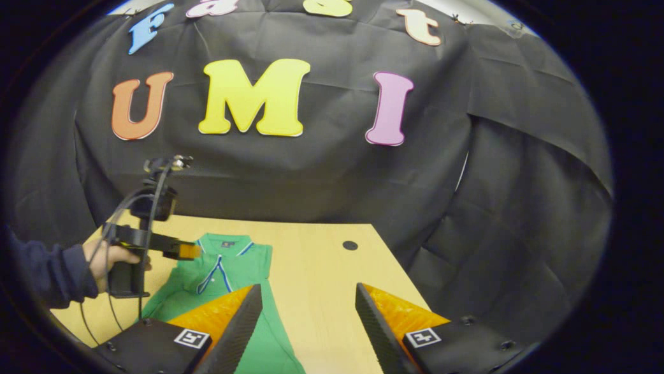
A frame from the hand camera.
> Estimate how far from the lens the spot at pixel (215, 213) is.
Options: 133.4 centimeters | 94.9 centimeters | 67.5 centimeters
67.5 centimeters
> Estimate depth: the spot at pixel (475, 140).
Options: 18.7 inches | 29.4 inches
29.4 inches
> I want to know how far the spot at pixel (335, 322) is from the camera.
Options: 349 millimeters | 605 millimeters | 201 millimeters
349 millimeters
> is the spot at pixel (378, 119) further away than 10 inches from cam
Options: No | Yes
Yes
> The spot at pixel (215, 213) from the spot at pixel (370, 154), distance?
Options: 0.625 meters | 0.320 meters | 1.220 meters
0.625 meters
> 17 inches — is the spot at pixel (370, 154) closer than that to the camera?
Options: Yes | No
No
